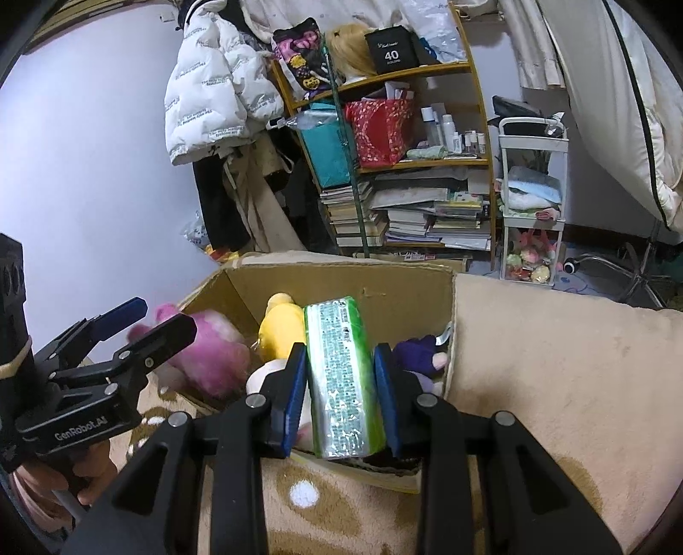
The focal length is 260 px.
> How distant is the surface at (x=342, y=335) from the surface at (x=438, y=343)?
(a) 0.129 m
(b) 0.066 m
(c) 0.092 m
a
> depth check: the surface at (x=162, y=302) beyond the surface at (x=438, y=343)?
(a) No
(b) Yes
b
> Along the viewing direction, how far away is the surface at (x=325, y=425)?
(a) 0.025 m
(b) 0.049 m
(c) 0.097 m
c
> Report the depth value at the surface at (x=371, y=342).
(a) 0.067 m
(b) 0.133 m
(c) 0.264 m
c
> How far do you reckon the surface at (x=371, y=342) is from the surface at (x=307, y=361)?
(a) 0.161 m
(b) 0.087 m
a
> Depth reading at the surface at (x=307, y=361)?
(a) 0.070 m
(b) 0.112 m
b
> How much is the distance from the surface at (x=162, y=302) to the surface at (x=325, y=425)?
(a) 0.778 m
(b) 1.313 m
b
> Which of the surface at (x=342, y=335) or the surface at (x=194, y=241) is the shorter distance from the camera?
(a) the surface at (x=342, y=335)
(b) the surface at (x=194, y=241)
a
